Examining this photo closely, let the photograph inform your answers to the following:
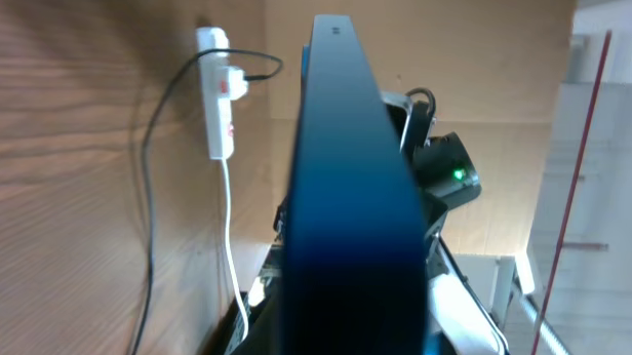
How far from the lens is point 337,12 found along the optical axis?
848mm

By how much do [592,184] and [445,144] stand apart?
11.893ft

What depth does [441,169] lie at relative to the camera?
0.31 meters

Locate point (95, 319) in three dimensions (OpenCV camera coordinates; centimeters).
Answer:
(-20.2, 13.1, 30.9)

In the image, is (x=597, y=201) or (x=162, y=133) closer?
(x=162, y=133)

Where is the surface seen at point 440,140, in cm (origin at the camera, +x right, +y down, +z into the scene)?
(12.3, -3.7, 32.4)

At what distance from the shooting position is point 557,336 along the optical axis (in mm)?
3382

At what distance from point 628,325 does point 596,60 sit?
271.5 cm

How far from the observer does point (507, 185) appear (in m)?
0.93

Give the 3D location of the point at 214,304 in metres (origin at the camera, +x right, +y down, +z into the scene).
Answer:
(-0.178, 0.224, 0.592)

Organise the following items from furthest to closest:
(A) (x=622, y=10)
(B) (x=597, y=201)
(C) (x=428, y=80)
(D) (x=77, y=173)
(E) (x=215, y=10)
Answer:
(B) (x=597, y=201) > (A) (x=622, y=10) > (C) (x=428, y=80) > (E) (x=215, y=10) > (D) (x=77, y=173)

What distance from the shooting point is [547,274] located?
330.4cm

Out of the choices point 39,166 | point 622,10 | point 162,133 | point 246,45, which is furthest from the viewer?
point 622,10

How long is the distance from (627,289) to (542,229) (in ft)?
3.52

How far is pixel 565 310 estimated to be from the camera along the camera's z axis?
3.38 m

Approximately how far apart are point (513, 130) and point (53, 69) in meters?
0.96

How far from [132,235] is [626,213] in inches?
161.64

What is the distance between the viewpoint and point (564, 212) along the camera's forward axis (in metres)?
3.11

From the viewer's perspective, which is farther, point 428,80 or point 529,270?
point 529,270

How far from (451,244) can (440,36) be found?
0.60 meters

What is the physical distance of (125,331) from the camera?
35.2cm

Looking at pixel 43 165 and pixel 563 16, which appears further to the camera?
pixel 563 16

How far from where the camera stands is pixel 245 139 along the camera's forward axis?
74.6 centimetres
